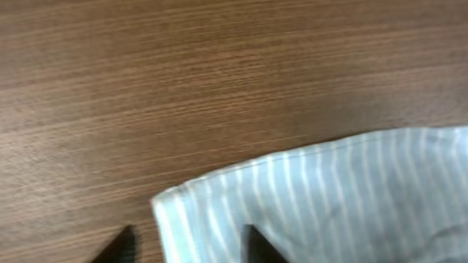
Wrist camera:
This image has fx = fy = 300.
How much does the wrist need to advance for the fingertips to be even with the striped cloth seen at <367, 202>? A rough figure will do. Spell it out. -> Three inches.
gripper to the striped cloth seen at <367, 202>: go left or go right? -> Right.
